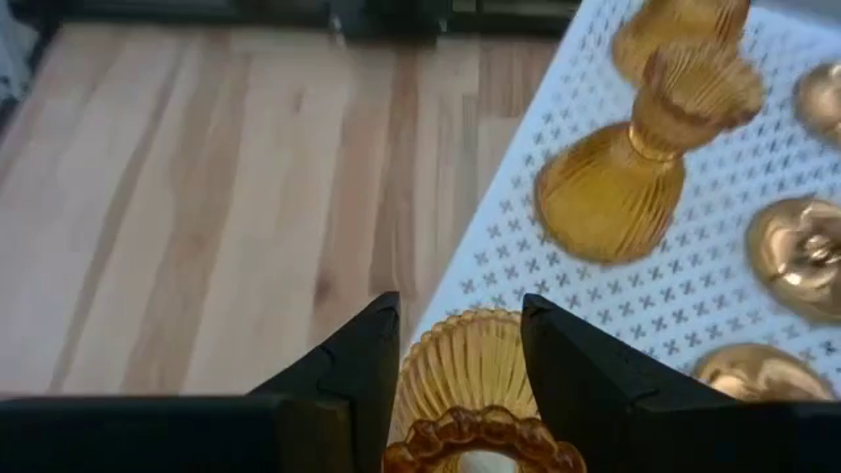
<question>How far does the arm still need to advance before the fingertips are even with the white perforated stand at (681, 302)? Use cm. Don't use digits.</question>
<answer>Eight centimetres.</answer>
<question>What side-to-side motion aligns the claw with the white perforated stand at (681, 302)? Use cm. Don't use digits.</question>
<answer>Twelve centimetres to the right.</answer>
